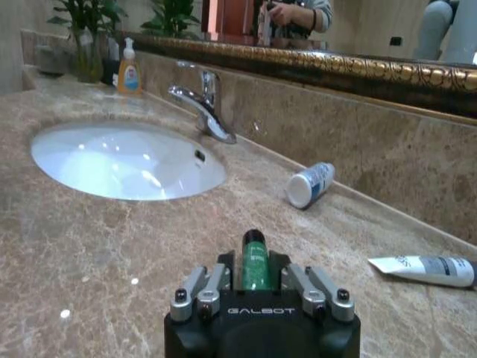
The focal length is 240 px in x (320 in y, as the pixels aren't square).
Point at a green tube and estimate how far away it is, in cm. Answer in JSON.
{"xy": [256, 275], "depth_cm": 19.2}
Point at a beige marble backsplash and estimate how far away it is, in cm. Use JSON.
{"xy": [410, 159], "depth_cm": 39.1}
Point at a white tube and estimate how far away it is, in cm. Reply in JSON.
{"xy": [449, 271], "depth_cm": 25.3}
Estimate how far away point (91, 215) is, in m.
0.273
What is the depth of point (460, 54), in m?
0.925
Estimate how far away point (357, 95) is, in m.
0.443
